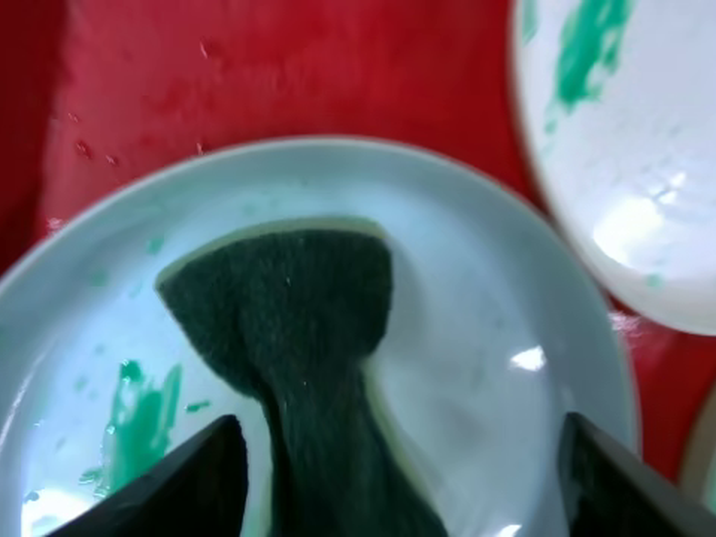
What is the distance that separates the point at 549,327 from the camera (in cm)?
14.6

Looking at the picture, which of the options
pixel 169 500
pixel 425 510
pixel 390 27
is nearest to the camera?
pixel 169 500

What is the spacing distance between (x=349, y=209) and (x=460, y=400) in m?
0.068

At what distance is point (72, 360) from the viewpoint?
12.2cm

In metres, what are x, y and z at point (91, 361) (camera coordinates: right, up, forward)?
(-0.064, -0.023, 0.123)

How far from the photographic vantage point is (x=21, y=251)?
120 mm

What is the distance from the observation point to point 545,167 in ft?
0.467

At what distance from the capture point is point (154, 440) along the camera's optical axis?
0.420 feet

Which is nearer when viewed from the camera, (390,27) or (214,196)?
(214,196)

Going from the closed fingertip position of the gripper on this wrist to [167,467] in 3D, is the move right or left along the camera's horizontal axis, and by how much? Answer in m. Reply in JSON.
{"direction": "left", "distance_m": 0.036}

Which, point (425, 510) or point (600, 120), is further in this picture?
point (600, 120)

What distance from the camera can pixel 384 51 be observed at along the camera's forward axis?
0.137 metres

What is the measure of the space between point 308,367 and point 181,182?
0.161 feet

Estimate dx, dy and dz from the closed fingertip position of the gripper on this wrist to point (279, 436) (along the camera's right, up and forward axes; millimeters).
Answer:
(-25, -3, 14)

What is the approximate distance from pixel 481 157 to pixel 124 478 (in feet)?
0.432

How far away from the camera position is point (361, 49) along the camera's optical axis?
0.136 m

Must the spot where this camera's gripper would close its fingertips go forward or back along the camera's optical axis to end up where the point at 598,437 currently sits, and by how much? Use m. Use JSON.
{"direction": "back", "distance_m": 0.018}

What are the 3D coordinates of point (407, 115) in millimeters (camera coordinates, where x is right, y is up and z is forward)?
(15, 45, 140)

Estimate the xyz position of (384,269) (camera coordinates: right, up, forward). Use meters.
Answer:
(0.006, 0.000, 0.107)

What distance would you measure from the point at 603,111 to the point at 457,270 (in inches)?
2.75

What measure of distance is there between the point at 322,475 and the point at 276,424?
0.050 feet

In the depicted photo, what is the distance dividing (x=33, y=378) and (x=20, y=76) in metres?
0.068

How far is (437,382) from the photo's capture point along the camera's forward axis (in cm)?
14.7

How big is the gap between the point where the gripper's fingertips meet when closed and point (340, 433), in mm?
18

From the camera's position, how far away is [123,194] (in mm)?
106

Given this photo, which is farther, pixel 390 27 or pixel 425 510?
pixel 390 27

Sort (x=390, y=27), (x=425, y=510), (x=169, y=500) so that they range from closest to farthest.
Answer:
1. (x=169, y=500)
2. (x=425, y=510)
3. (x=390, y=27)
